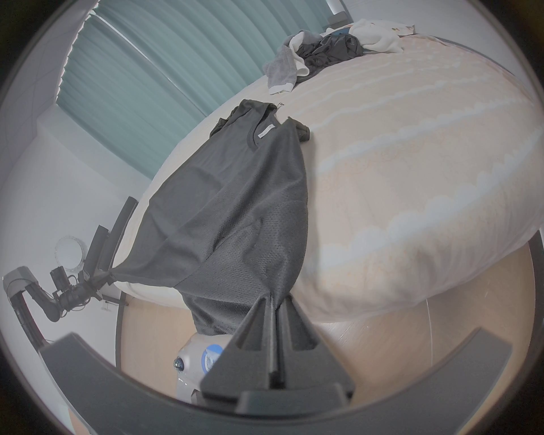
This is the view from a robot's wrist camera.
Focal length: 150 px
camera to the spot at (285, 220) distance pls
Answer: 105 mm
Can you tell me which is farther away, the spot at (195, 121) or the spot at (331, 281)?
Answer: the spot at (195, 121)
camera to the spot at (312, 138) distance pls
Answer: 153 mm
Can you tell how far the spot at (257, 142) is from the camera?
Answer: 213 mm
how far between the spot at (195, 121) and the spot at (396, 292)
Answer: 2064 mm
how far away is the spot at (396, 292) from the camera in this shot
Answer: 76 mm
Tell me the distance from the viewpoint to the spot at (355, 294).
Answer: 87 mm
